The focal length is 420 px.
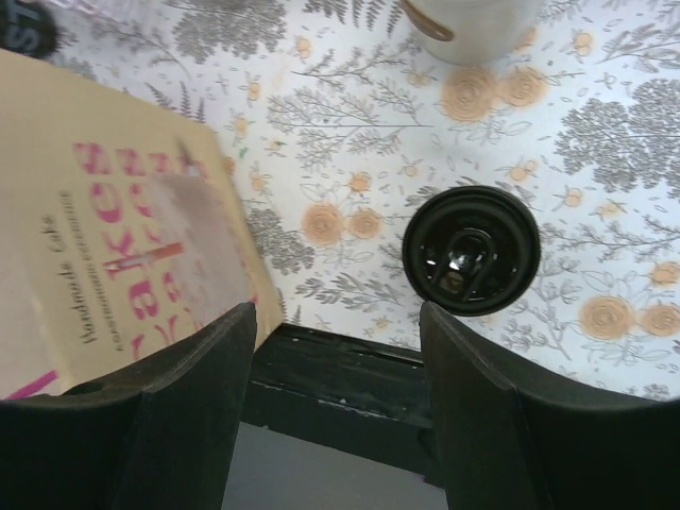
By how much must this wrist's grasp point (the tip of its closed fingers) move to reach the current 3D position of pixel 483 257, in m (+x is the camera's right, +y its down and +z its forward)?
(0.093, -0.020, 0.116)

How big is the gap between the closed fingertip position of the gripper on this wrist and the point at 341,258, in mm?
259

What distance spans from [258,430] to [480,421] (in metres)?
0.444

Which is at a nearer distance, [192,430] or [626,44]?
[192,430]

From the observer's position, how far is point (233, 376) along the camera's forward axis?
0.119 meters

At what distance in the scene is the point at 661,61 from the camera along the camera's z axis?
0.303m

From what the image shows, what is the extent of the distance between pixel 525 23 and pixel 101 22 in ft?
1.353

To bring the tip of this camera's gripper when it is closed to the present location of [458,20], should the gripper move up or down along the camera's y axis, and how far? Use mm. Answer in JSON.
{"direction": "up", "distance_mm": 157}

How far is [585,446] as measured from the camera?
0.050 metres

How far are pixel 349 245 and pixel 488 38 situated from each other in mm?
205

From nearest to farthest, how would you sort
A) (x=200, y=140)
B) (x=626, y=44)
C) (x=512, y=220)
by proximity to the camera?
1. (x=512, y=220)
2. (x=626, y=44)
3. (x=200, y=140)

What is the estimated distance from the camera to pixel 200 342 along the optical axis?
0.104 meters

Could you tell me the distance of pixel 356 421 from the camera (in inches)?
17.20

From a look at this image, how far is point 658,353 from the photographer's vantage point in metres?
0.343

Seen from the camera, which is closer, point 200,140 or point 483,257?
point 483,257

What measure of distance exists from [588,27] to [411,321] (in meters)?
0.277

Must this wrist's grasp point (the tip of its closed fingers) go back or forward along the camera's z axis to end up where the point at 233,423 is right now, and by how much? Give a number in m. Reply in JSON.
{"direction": "back", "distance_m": 0.028}

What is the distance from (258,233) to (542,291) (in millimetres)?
273

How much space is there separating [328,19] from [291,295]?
260 millimetres

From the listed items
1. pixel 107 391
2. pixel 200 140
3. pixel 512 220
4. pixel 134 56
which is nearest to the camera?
pixel 107 391

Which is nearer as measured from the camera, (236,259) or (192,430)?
(192,430)

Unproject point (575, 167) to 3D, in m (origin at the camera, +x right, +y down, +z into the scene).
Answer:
(0.189, -0.074, 0.333)

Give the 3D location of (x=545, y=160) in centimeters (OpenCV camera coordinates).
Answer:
(16.7, -8.1, 33.8)

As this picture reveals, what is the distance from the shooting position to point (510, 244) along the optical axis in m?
0.259

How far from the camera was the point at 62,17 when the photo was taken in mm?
442

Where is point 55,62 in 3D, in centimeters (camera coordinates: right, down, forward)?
(-31.5, -21.9, 45.7)

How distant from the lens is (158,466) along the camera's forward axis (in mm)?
72
